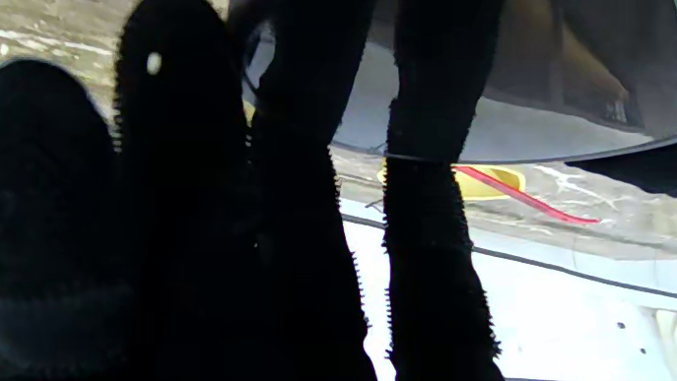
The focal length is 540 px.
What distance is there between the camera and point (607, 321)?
77.8 cm

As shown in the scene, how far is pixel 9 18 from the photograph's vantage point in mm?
269

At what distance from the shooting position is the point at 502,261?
2.317ft

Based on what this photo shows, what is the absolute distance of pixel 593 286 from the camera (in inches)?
31.00

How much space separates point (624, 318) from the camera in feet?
2.639

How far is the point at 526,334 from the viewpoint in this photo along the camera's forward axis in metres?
0.679

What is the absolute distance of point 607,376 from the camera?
73.7 cm

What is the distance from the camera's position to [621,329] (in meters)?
0.789

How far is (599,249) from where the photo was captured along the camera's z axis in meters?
0.775
